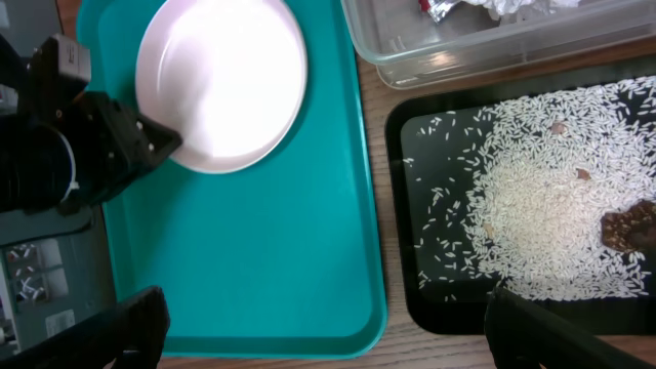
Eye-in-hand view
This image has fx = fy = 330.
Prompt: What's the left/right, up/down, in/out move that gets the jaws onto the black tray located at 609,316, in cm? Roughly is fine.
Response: right by 22 cm, down by 13 cm, forward by 12 cm

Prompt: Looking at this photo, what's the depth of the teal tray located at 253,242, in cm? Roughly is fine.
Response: about 34 cm

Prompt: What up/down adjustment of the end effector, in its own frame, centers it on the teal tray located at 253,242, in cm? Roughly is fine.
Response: down by 13 cm

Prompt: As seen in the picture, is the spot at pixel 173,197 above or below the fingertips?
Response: above

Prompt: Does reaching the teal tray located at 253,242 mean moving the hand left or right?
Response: left

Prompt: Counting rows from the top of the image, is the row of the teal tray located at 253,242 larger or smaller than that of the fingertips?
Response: smaller

